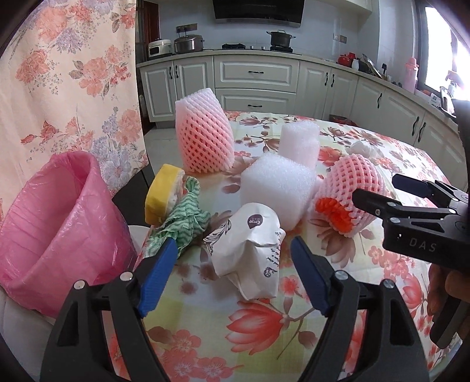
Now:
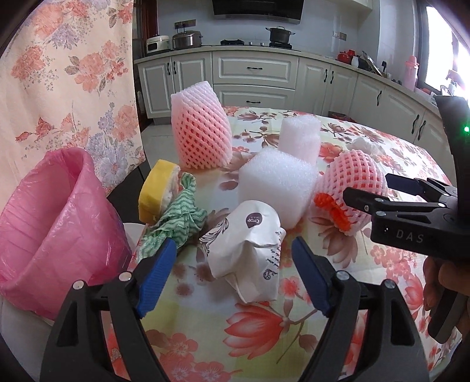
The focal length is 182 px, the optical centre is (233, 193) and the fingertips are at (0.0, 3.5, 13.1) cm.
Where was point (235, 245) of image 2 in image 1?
[237, 245]
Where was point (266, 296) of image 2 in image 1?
[267, 294]
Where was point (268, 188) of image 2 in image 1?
[268, 191]
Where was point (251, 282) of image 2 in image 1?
[252, 280]
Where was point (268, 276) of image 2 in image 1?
[268, 273]
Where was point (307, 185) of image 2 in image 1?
[305, 188]
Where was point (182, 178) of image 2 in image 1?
[187, 182]
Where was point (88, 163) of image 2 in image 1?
[95, 167]
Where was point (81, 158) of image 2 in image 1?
[88, 162]
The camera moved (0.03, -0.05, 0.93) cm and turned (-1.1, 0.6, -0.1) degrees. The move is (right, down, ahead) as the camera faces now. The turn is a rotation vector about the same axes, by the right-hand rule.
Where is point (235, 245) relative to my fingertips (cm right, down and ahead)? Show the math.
Match in image 1: (237, 245)
Lens distortion: small
Without the rotation = (237, 245) rotated by (1.1, -0.6, 0.1) degrees = (235, 241)
Disparity in y = 241 − 245 = -4 px, too small to triangulate
Estimated depth ≈ 12.6 cm
Right of the camera = (x − centre x) × depth / focal length = (235 − 233) × 12.6 / 182 = 0.1 cm
Down from the camera = (y − centre y) × depth / focal length = (245 − 193) × 12.6 / 182 = 3.6 cm
Offset = (right, down, depth) − fingertips = (0.1, 3.6, 12.6) − (0.0, 3.5, 13.1) = (0.1, 0.1, -0.5) cm
If I closed now, would that point be between the fingertips? yes
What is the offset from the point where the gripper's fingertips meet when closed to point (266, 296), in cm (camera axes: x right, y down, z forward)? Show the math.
Match in image 1: (267, 294)
Lens distortion: too large to triangulate
Estimated depth ≈ 11.7 cm
Right of the camera ≈ 2.4 cm
Down from the camera ≈ 7.6 cm
Offset = (right, down, depth) − fingertips = (2.4, 7.6, 11.7) − (0.0, 3.5, 13.1) = (2.4, 4.1, -1.4) cm
If I closed now, would that point be between the fingertips? no
